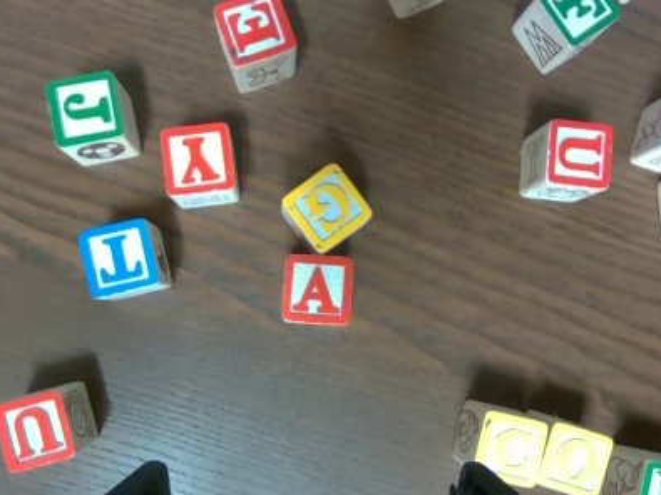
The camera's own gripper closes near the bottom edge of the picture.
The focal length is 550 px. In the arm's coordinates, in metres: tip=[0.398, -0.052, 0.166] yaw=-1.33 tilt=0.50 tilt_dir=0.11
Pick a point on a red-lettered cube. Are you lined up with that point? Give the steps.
Red-lettered cube: pixel (198, 147)
Where the gripper would land: (280, 384)
Offset right in the image ≈ -0.038 m
Offset up in the image ≈ 0.107 m
Image right, in the arm's axes = (cos(yaw), sin(yaw)) = (cos(-1.33), sin(-1.33)) = (0.238, -0.971)
Image up, in the arm's axes = (-sin(yaw), cos(yaw)) = (0.971, 0.238)
Move = offset right × image right + offset up × image up = -0.038 × (0.238, -0.971) + 0.107 × (0.971, 0.238) = (0.095, 0.062) m
New position = tip + move = (0.398, -0.052) + (0.095, 0.062) = (0.493, 0.010) m
Length of the move = √(0.095² + 0.062²) = 0.113 m
Lined up (within 0.02 m)? 0.113 ≥ 0.02, so no
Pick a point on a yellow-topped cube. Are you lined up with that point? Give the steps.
Yellow-topped cube: pixel (325, 206)
Where the gripper would land: (280, 384)
Offset right in the image ≈ 0.018 m
Offset up in the image ≈ 0.082 m
Image right, in the arm's axes = (cos(yaw), sin(yaw)) = (cos(-1.33), sin(-1.33)) = (0.238, -0.971)
Image up, in the arm's axes = (-sin(yaw), cos(yaw)) = (0.971, 0.238)
Move = offset right × image right + offset up × image up = 0.018 × (0.238, -0.971) + 0.082 × (0.971, 0.238) = (0.084, 0.002) m
New position = tip + move = (0.398, -0.052) + (0.084, 0.002) = (0.482, -0.050) m
Length of the move = √(0.084² + 0.002²) = 0.084 m
Lined up (within 0.02 m)? 0.084 ≥ 0.02, so no
